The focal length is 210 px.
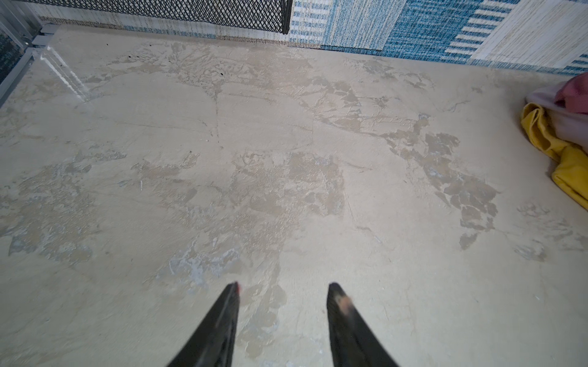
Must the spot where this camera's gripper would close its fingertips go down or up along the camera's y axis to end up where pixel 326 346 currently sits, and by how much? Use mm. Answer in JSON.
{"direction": "down", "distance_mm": 95}

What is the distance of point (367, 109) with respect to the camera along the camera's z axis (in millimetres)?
334

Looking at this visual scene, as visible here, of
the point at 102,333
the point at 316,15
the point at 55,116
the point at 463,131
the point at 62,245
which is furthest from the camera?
the point at 316,15

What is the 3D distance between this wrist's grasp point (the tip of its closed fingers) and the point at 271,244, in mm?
132

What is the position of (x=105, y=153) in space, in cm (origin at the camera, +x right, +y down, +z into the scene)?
(-21.2, -2.7, 24.5)

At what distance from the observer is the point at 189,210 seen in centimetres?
22.8

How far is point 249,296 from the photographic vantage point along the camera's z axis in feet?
0.656

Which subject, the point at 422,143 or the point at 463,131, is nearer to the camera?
the point at 422,143

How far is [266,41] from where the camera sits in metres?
0.381

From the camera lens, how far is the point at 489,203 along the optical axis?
28.4 cm

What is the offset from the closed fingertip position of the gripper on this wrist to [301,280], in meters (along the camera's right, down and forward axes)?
(0.019, 0.048, 0.118)

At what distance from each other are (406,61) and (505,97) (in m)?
0.198

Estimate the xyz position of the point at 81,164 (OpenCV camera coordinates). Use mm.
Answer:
(-232, -14, 236)

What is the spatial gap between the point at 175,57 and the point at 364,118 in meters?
0.317

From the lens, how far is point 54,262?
0.631ft

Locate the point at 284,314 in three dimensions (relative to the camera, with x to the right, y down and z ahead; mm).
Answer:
(0, 123, 197)

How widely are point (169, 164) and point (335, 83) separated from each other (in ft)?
0.935

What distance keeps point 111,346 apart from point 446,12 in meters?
0.644

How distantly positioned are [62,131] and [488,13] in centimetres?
70.6

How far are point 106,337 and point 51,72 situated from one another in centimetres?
33.9

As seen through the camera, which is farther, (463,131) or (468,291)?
(463,131)

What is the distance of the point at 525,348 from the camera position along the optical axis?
0.212 metres

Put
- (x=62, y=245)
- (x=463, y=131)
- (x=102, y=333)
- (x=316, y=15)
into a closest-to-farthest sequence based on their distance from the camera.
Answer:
(x=102, y=333), (x=62, y=245), (x=463, y=131), (x=316, y=15)

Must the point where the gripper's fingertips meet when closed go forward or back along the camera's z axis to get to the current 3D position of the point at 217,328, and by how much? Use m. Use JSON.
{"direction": "back", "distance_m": 0.026}

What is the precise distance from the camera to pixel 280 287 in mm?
207

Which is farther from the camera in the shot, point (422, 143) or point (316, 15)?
point (316, 15)

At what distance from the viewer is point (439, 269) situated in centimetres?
23.6
